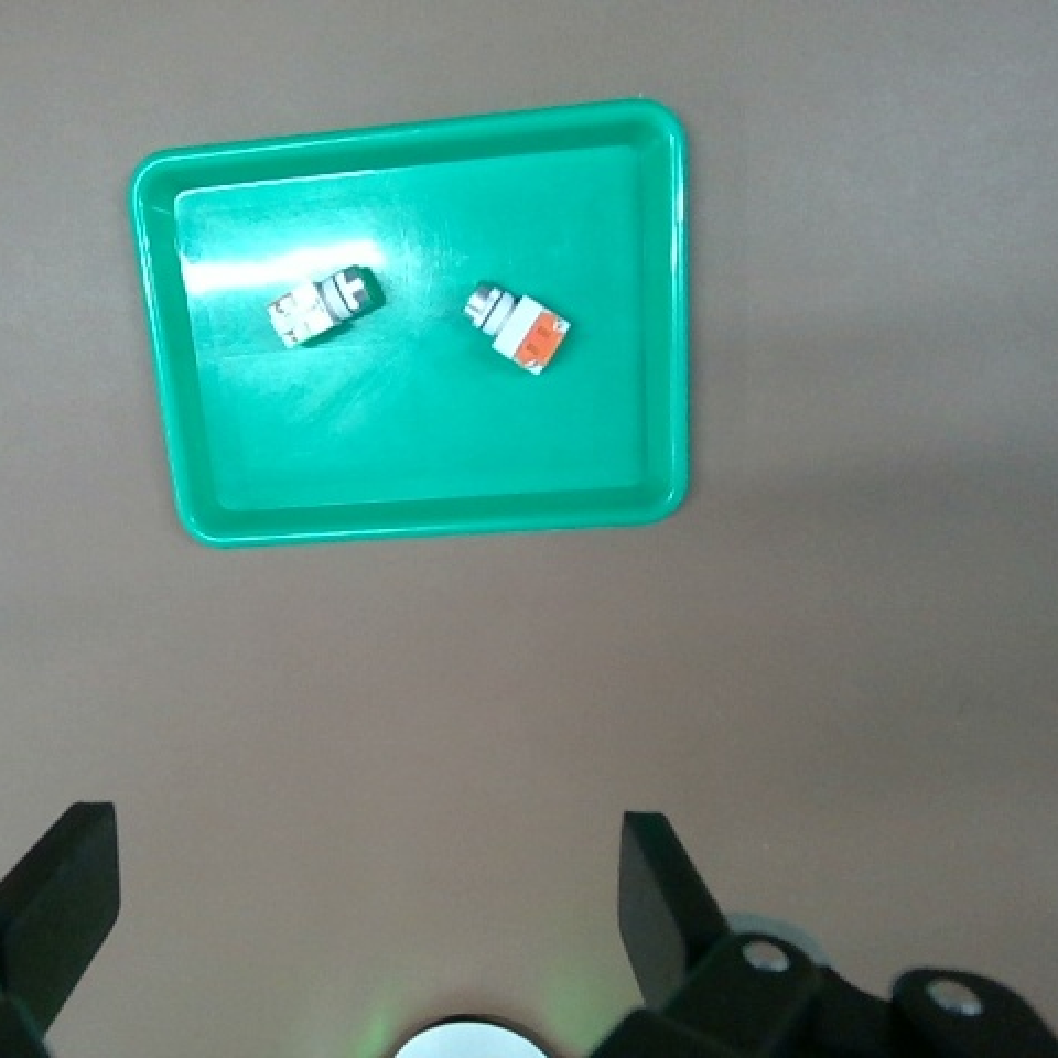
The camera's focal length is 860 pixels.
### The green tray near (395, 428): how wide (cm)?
33.4 centimeters.

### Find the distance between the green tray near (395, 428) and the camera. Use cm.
57.2 centimeters.

